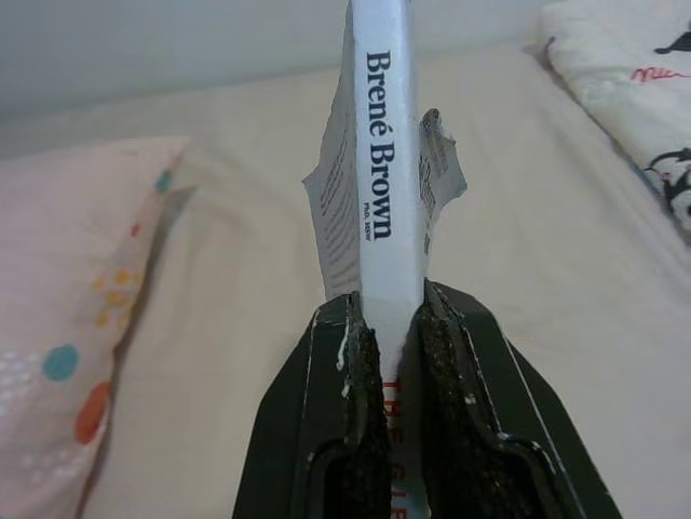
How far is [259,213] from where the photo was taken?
0.57 meters

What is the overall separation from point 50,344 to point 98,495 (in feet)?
0.45

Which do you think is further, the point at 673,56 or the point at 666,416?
the point at 673,56

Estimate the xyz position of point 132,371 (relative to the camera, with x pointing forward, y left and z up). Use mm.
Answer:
(440, 222, -109)

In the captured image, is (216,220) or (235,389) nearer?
(235,389)

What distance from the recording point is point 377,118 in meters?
0.09

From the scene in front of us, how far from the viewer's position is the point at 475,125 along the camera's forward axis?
2.178ft

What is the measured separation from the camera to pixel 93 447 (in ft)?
1.19

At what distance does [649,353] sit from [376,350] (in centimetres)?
42.3

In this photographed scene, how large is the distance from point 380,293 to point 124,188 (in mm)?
455

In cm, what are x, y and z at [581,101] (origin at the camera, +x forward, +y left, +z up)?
(66.4, -34.7, 24.6)

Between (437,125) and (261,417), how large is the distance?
0.318ft

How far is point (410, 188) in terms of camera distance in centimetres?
8.9

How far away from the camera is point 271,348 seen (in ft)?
1.45

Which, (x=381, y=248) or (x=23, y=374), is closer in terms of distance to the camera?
(x=381, y=248)

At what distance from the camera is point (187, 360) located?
17.39 inches

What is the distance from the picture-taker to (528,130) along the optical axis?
642 millimetres

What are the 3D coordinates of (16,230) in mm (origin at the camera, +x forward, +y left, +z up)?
(387, 299, 29)

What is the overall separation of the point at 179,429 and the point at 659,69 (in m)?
0.75

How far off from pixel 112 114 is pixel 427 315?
94.1 cm

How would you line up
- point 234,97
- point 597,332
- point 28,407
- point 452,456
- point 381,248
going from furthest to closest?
point 234,97, point 597,332, point 28,407, point 381,248, point 452,456

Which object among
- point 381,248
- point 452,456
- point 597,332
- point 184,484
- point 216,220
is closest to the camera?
point 452,456

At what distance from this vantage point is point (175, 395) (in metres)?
0.42
